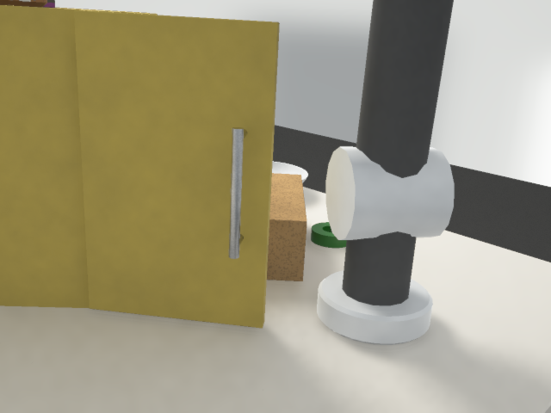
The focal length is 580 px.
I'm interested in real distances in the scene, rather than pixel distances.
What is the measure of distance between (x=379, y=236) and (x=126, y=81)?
0.31 metres

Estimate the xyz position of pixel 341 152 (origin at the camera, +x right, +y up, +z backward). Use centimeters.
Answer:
(7.1, 5.8, -62.7)

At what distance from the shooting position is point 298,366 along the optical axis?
23.19 inches

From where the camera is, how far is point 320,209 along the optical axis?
108.3 centimetres

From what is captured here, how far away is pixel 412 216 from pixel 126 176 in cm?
30.5

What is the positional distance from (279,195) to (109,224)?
28.8 cm

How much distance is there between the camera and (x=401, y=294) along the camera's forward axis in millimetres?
652

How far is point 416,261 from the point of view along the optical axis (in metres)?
0.86

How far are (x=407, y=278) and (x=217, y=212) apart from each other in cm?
22.6

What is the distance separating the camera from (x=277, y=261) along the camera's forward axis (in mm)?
770

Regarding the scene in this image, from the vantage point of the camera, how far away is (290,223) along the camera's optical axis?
0.75m

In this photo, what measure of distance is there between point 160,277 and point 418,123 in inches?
12.75

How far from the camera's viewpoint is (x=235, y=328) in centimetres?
65.5

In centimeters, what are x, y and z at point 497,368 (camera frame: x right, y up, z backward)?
(23.0, -16.9, -60.1)

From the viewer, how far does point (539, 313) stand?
2.377 feet

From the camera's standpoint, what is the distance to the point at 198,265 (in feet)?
2.10

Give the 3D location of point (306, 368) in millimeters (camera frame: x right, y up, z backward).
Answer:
(31, -163, -585)
